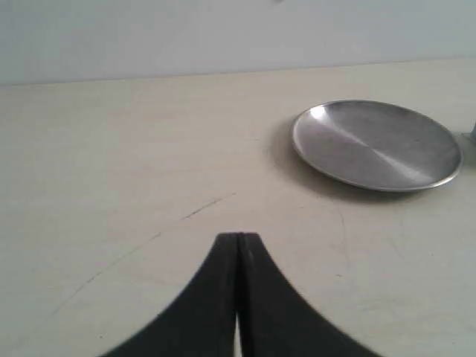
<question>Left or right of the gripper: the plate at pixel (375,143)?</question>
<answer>Pretty sure it's right.</answer>
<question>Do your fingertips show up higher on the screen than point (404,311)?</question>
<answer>Yes.</answer>
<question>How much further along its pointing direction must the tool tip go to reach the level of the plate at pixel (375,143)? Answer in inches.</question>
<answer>Roughly 13.6 inches ahead of the tips.</answer>
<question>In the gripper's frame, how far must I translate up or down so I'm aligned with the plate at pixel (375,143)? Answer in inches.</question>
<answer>It's 2.8 inches down in the gripper's frame.</answer>
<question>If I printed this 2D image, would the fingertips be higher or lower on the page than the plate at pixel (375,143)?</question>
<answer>In the 2D image, the fingertips appear lower than the plate at pixel (375,143).</answer>
